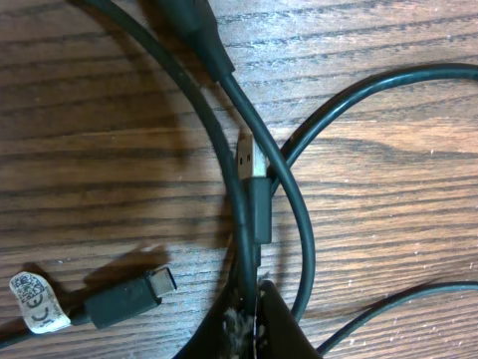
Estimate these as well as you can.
Any idea how wide the white label tag at (x=47, y=319) is?
1.0 centimeters.
Work out how far the white label tag at (x=47, y=319) is from the black plug at (x=188, y=19).
9.4 centimeters.
longest dimension the white label tag at (x=47, y=319)
2.0 centimeters.
